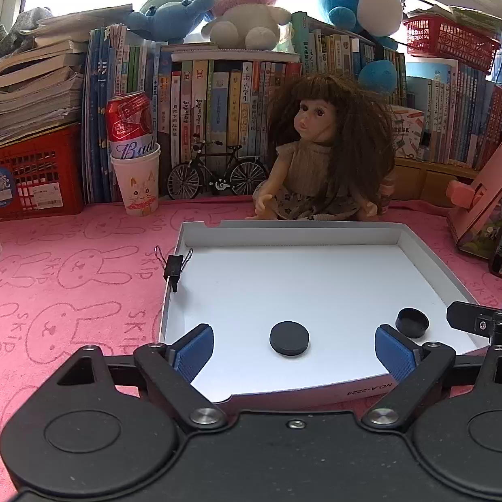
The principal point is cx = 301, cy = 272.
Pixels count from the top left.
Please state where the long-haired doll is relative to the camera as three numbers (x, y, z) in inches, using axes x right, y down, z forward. 1.8, -6.7, 15.1
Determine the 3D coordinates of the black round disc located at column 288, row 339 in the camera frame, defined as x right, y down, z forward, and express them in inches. -0.3, 2.8, 9.8
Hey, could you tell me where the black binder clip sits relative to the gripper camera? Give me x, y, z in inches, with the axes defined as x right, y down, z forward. -4.5, 0.4, 10.5
